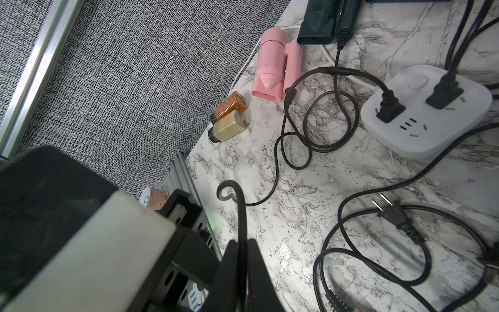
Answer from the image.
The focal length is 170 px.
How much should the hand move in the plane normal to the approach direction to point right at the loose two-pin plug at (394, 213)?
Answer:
right 18.2 cm, then down 6.9 cm
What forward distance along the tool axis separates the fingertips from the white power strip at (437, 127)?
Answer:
13.5 cm
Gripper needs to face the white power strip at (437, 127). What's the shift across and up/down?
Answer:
right 22.8 cm, then up 2.0 cm
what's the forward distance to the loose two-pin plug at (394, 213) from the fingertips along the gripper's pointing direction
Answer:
9.6 cm
